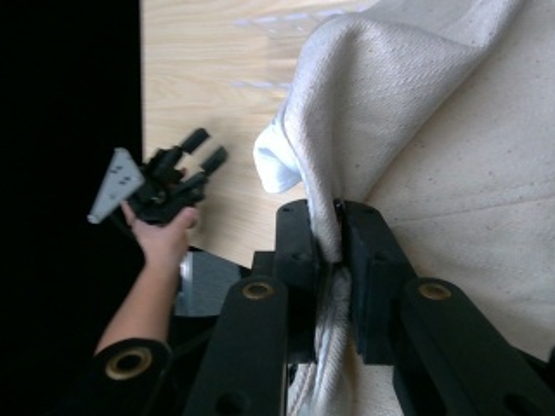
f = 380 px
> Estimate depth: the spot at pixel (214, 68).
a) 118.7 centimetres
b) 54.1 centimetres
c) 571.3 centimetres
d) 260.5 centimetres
b) 54.1 centimetres
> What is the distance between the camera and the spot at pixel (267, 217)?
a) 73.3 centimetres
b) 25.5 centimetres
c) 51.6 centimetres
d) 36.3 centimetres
c) 51.6 centimetres
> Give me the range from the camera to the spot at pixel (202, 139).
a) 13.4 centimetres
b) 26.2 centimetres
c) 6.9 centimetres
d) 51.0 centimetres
d) 51.0 centimetres
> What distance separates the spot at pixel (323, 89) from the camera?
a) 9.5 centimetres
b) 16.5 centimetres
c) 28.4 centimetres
a) 9.5 centimetres
